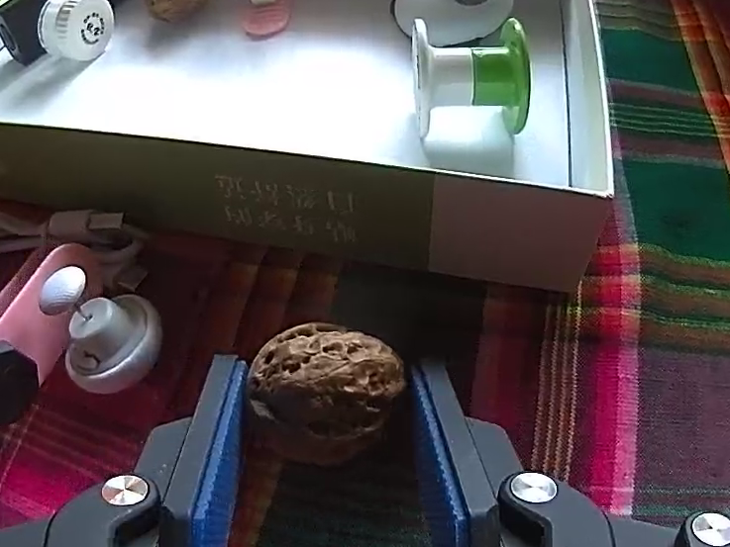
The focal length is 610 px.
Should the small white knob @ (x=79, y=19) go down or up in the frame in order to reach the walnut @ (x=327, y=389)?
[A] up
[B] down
[B]
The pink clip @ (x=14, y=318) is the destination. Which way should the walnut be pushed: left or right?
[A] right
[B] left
[B]
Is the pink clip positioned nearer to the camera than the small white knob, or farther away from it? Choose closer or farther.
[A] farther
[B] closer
[B]
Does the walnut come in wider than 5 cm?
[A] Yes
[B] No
[B]
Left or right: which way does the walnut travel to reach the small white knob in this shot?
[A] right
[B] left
[B]
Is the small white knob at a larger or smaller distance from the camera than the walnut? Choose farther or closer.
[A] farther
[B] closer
[A]
